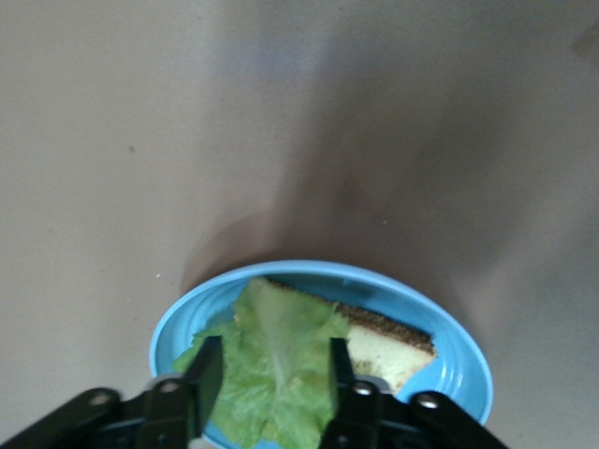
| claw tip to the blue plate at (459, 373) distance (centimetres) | 10.9 |
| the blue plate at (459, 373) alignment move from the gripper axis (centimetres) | right by 10.0, down by 2.8 |
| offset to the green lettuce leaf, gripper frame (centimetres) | left by 0.4, down by 4.0, forward by 3.6 |
